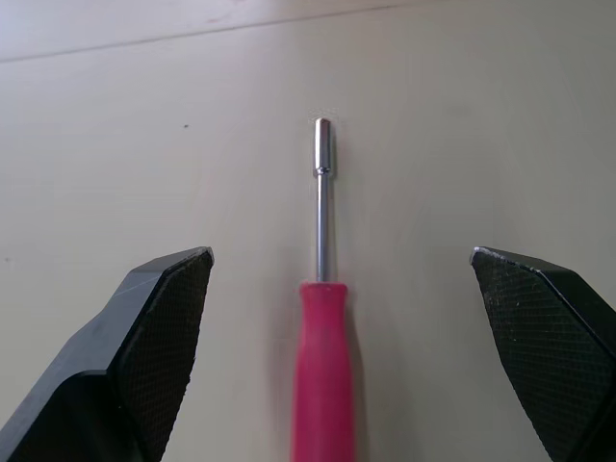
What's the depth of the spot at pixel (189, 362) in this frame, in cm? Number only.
8.3
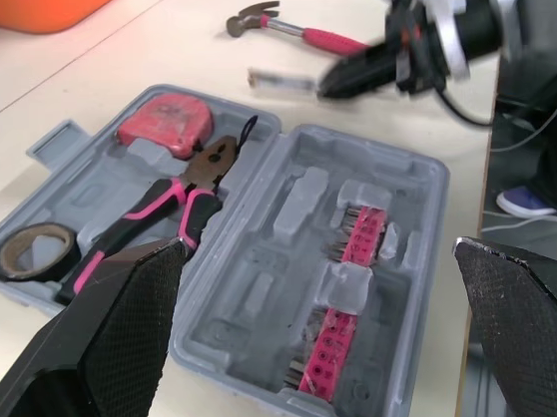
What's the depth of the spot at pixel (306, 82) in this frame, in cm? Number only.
37.1
